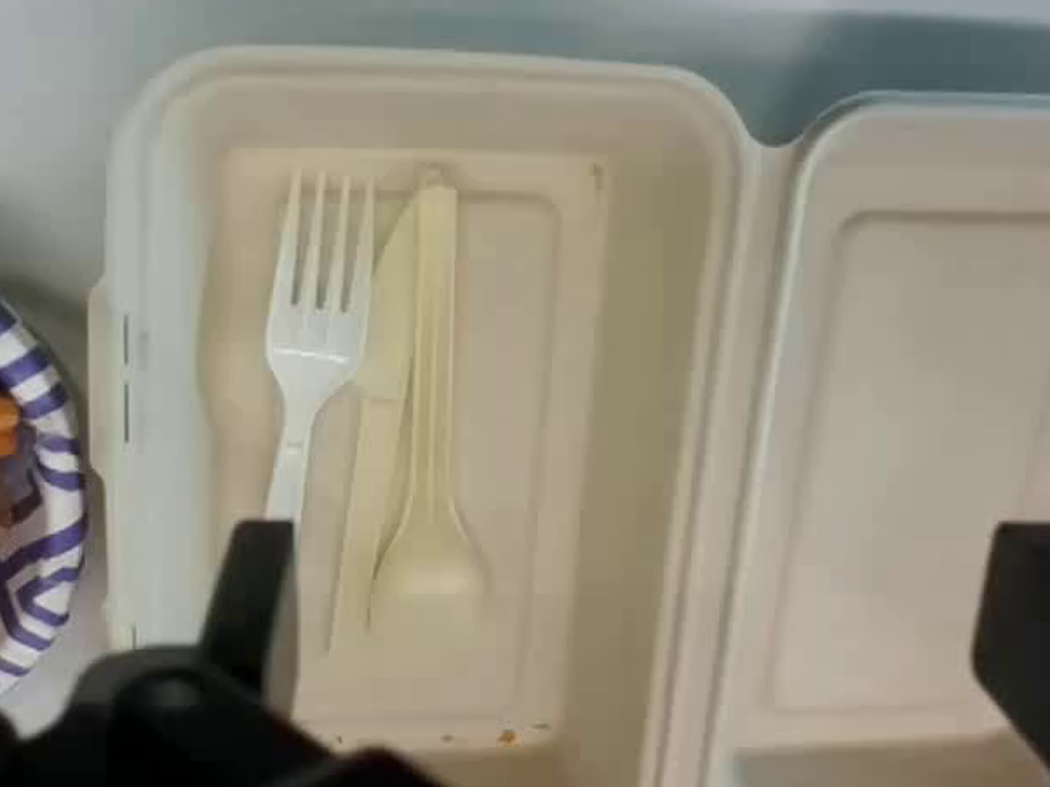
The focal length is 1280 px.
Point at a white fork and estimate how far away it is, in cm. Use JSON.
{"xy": [319, 321], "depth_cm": 35.4}
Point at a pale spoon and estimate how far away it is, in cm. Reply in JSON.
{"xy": [430, 565], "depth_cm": 38.3}
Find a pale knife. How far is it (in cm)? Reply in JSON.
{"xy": [368, 500], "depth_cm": 37.4}
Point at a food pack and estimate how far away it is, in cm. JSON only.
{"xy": [749, 425], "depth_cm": 34.0}
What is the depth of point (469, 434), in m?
0.371
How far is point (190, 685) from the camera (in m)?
0.117
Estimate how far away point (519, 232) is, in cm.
35.3
